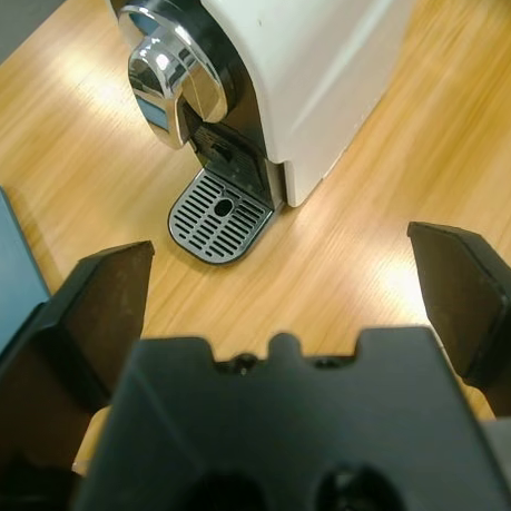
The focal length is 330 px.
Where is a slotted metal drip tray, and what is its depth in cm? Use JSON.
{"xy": [215, 222], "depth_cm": 30.8}
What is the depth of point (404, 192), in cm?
32.8
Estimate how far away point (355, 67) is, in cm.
23.2
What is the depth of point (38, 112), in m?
0.378
